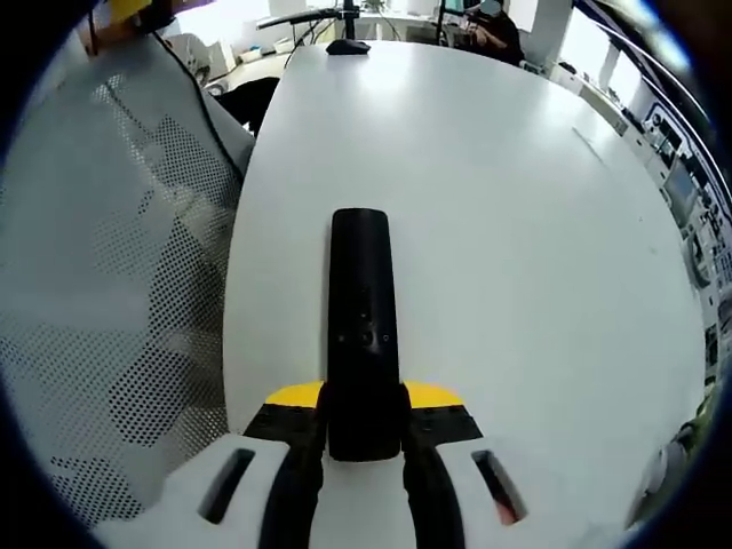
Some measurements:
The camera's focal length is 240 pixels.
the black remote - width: 3.6 cm
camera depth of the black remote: 10.7 cm
